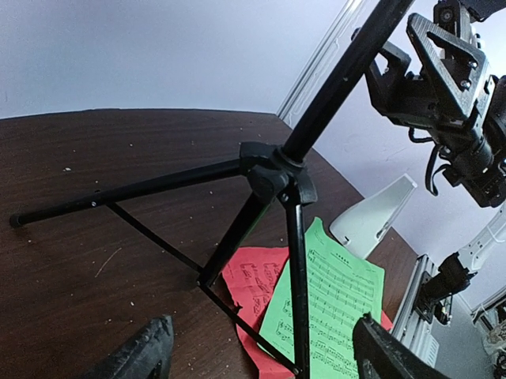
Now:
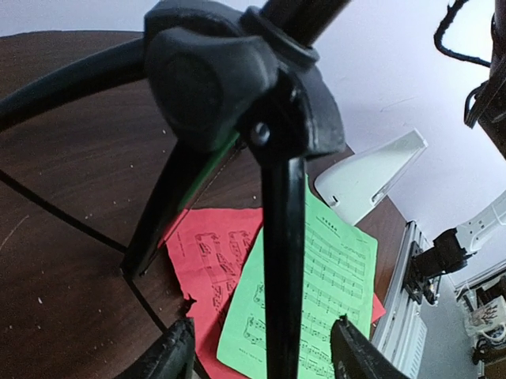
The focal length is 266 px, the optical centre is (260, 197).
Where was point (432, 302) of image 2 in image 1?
[444, 323]
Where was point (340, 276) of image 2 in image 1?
[352, 298]
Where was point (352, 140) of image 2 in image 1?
[363, 188]
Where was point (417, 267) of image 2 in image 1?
[426, 292]
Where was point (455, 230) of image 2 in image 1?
[457, 253]
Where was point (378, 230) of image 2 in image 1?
[388, 263]
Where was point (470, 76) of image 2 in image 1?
hidden
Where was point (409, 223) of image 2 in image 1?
[421, 257]
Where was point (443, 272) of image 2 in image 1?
[450, 293]
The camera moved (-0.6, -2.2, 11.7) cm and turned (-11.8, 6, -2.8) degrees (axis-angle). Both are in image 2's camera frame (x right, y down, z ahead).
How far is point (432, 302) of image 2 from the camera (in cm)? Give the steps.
Match in image 1: (444, 323)
Lens distortion: too large to triangulate
Estimated depth ≈ 50.1 cm
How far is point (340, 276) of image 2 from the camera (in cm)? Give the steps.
Match in image 1: (352, 298)
Lens distortion: too large to triangulate
Estimated depth ≈ 36.3 cm
